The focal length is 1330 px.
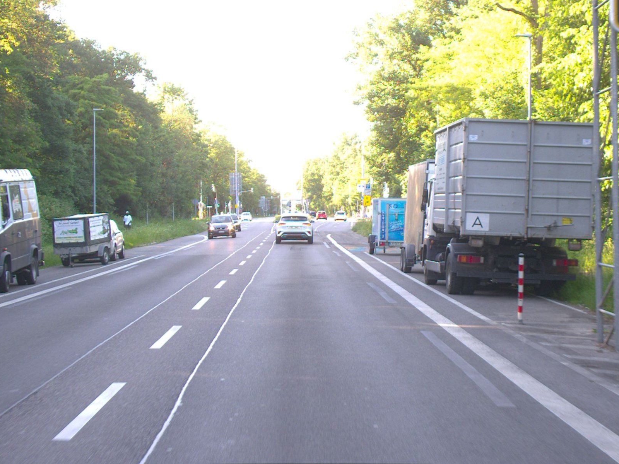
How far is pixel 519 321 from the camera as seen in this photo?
61.4 feet

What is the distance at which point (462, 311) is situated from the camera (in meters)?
20.4

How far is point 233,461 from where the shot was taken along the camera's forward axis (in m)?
8.13

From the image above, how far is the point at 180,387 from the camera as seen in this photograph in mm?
11457

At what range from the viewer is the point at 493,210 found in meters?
23.2

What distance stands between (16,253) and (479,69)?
1961 inches

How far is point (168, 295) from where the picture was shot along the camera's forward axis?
2430 cm

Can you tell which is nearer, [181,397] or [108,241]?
[181,397]

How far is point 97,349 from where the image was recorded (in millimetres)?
14912

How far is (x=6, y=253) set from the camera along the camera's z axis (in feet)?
89.4

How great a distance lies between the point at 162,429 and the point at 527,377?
14.4ft

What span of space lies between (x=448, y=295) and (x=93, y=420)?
50.4ft

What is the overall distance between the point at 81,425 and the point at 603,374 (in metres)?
5.37

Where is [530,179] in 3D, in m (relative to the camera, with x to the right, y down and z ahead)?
(3.87, -0.91, 23.20)

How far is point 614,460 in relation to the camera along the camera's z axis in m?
8.25

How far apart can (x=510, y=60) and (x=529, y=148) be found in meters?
53.1

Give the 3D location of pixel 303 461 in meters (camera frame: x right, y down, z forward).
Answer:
(-0.04, 1.39, 8.09)

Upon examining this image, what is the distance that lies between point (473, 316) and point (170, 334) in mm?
5235

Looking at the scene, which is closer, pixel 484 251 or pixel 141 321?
pixel 141 321

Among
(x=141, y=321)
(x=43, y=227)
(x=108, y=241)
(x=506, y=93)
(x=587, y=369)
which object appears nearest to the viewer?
(x=587, y=369)

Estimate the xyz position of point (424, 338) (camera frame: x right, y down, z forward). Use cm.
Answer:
(139, 127, 1592)

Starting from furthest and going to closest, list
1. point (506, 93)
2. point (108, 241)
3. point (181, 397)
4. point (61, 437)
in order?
point (506, 93), point (108, 241), point (181, 397), point (61, 437)

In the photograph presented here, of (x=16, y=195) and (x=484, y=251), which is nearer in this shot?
(x=484, y=251)
